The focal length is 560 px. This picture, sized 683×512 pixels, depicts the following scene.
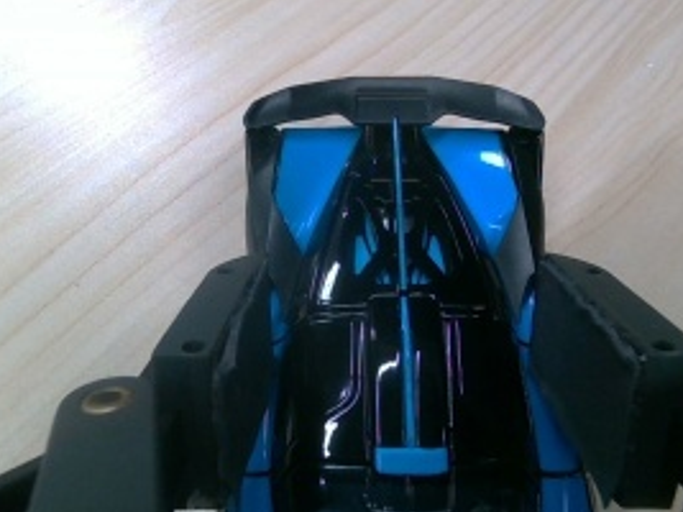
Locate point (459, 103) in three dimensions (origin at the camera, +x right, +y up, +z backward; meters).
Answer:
(0.025, 0.032, -0.116)

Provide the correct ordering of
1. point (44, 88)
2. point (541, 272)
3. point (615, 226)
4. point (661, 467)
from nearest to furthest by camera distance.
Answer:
point (661, 467) < point (541, 272) < point (615, 226) < point (44, 88)

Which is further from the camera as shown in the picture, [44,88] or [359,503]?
[44,88]

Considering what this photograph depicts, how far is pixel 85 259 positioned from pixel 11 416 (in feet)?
0.136

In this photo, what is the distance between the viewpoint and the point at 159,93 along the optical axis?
7.01 inches

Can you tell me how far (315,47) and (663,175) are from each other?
0.385 feet

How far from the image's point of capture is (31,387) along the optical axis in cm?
12.8

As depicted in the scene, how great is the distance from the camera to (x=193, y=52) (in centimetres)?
18.8

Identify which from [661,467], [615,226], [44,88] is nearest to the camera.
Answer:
[661,467]

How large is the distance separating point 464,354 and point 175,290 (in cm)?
8.1

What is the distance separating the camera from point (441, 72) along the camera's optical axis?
0.184 metres

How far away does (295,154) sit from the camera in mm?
110

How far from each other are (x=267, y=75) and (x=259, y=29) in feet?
0.077

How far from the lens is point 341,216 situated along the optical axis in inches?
3.98

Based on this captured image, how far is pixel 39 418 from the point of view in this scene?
124mm

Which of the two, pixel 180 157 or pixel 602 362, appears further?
pixel 180 157

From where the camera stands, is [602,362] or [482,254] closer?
[602,362]

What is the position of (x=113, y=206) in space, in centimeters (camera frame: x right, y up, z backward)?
(-6.3, 1.4, -15.4)

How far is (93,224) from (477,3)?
0.502 feet

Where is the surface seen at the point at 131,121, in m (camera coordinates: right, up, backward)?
(-0.064, 0.041, -0.171)

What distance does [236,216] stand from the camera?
0.501 ft

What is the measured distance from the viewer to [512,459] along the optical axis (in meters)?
0.083
